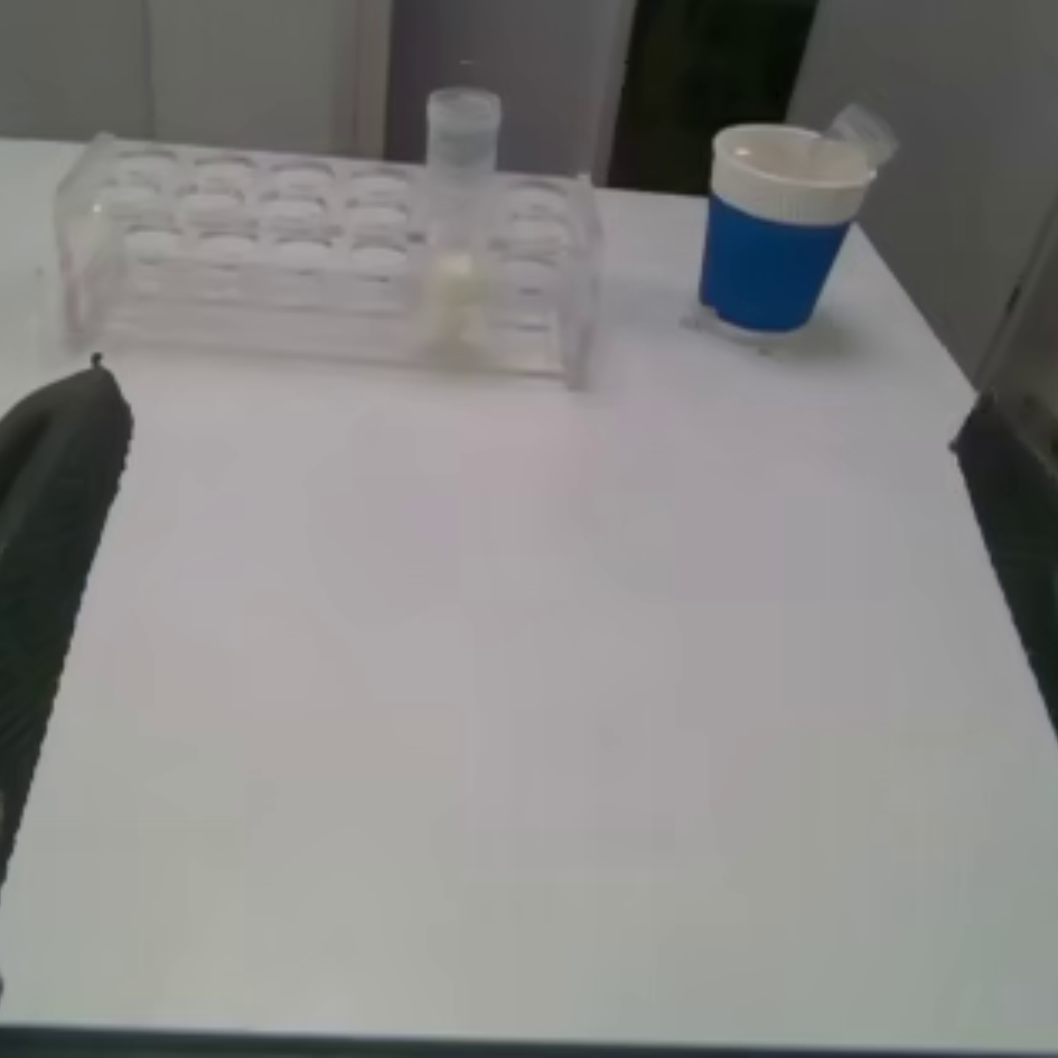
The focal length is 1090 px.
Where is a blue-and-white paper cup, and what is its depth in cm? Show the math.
Position in the image: (790, 172)
Edges: (783, 330), (802, 129)
Span in the image = √((802 - 783)² + (330 - 129)²) = 202 px
Physical span ≈ 10.1 cm
Depth = focal length × physical span / span in the image = 1090 × 10.1 / 202 = 54.5 cm
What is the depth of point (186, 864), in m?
0.299
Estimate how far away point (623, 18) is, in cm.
117.0
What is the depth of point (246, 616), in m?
0.373
